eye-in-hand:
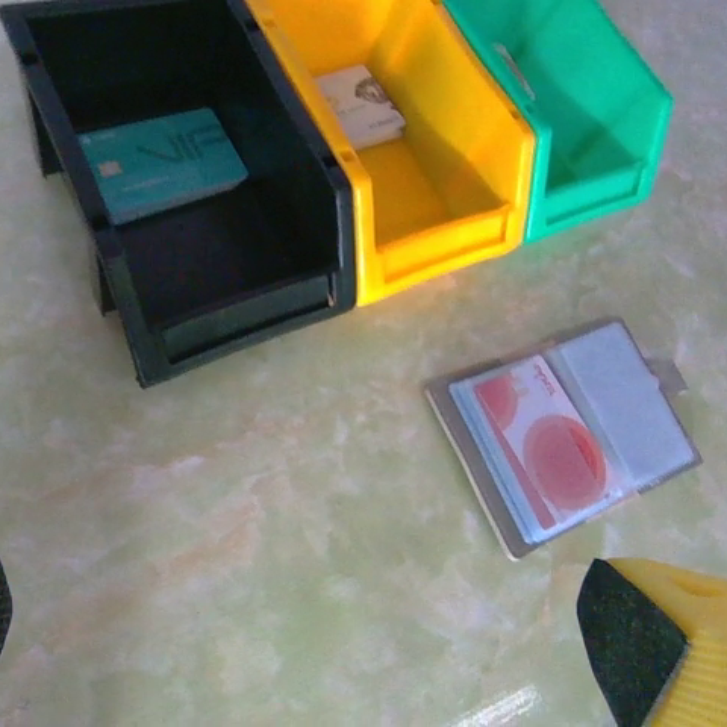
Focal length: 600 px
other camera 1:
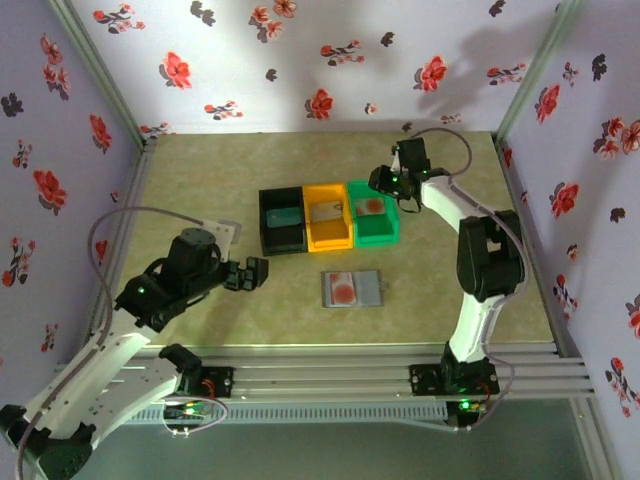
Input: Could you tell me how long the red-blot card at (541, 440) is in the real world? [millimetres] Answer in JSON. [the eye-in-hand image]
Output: {"result_mm": 86}
